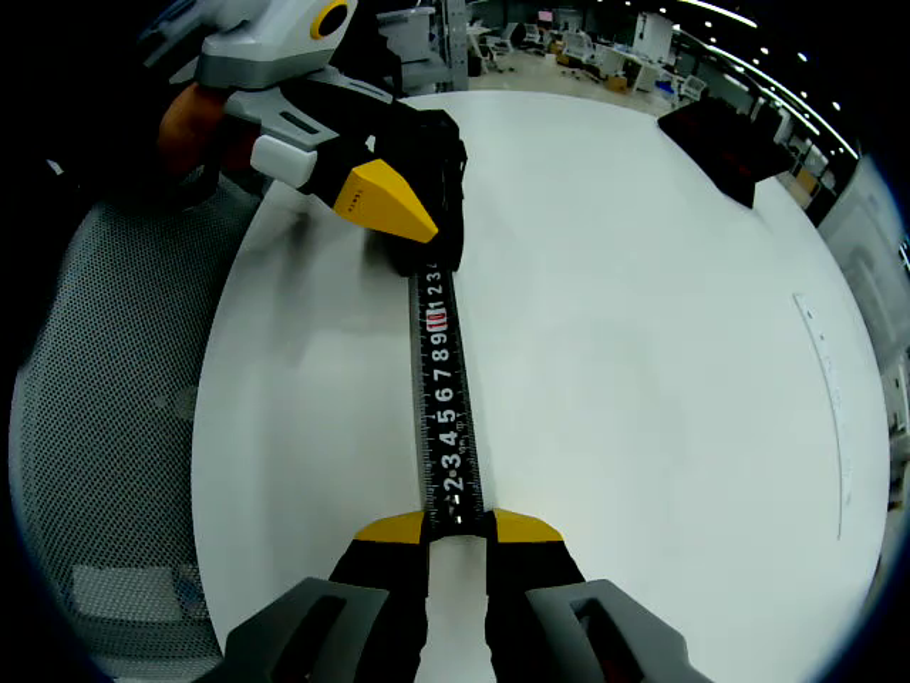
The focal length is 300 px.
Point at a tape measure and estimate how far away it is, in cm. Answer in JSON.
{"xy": [447, 447], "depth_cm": 11.7}
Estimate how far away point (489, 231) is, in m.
0.198
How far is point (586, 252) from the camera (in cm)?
18.2
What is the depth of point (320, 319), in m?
0.170
